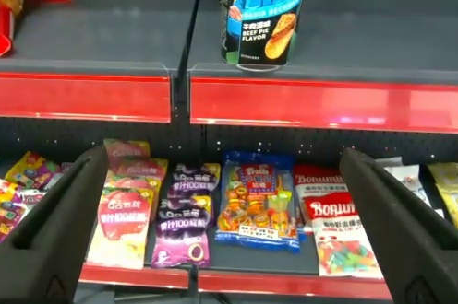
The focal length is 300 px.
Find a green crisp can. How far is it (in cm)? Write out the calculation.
Location: (260, 21)
Edges: (222, 35), (295, 35)
Size in pixels = 295 - 222 = 73 px
Actual size ≈ 5.9 cm
Depth = focal length · actual size / size in pixels = 300 · 5.9 / 73 = 24.2 cm
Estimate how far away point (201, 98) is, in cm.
25.7
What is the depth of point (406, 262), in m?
0.086
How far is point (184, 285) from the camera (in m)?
0.560
